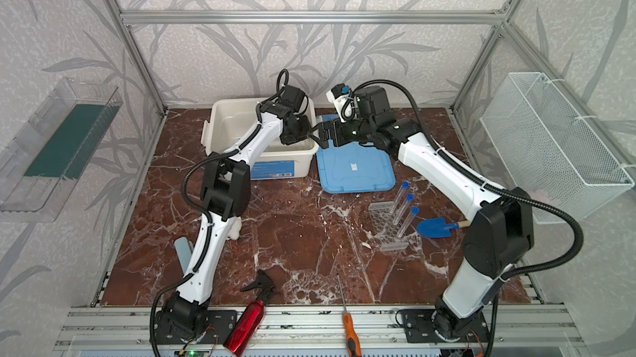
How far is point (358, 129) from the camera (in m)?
0.727
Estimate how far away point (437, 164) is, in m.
0.540
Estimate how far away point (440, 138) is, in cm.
115.0
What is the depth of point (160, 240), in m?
0.895
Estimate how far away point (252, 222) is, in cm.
93.0
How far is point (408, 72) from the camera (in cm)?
116.7
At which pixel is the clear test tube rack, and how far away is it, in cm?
(384, 230), 91.6 cm
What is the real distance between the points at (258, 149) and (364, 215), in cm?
44.0
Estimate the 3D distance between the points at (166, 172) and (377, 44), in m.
0.846
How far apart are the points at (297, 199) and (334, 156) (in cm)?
20.6
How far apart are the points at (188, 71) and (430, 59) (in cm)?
88.8
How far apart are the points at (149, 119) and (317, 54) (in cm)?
69.5
